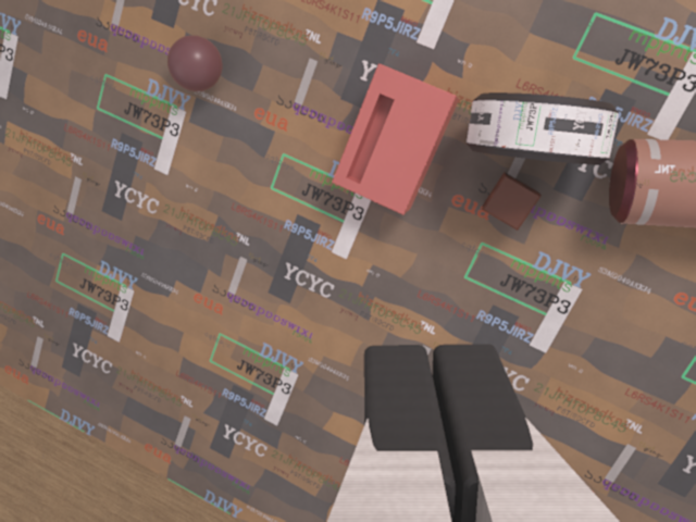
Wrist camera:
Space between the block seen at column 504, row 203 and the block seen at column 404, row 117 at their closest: 4.7 centimeters
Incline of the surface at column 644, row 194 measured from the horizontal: 12 deg
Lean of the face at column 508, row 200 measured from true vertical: 90 deg
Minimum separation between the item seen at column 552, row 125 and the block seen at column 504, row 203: 1.3 centimeters
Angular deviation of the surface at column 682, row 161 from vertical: 57 deg
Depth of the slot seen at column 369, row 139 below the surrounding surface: 1.5 centimeters
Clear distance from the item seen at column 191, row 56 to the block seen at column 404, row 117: 11.5 centimeters
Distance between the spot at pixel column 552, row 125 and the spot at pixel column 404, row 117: 10.3 centimeters
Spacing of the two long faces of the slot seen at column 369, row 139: 1.1 centimeters
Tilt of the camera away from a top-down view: 19 deg
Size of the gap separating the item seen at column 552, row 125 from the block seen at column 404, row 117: 1.2 centimeters
